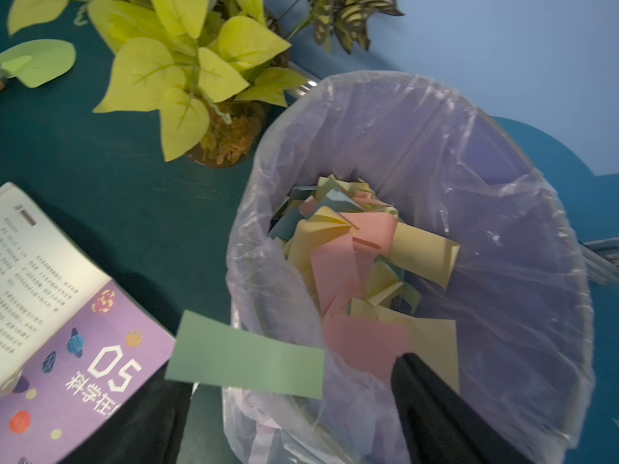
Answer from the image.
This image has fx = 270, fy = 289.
When the plant at column 171, row 74 is moved to the book at column 3, row 294, does it go right or left in the photo?
Answer:
left
In the frame, are the jaws right or left of the bin at column 503, row 172?
Answer:
left
Depth from the camera, the plant at column 171, row 74 as reference: is the book at column 3, row 294 farther or closer?
Answer:
farther
Will the fingertips go beyond the bin at column 503, row 172 if the gripper is pushed forward 6cm? Write 1 for yes and 0 for no.
Answer:
0
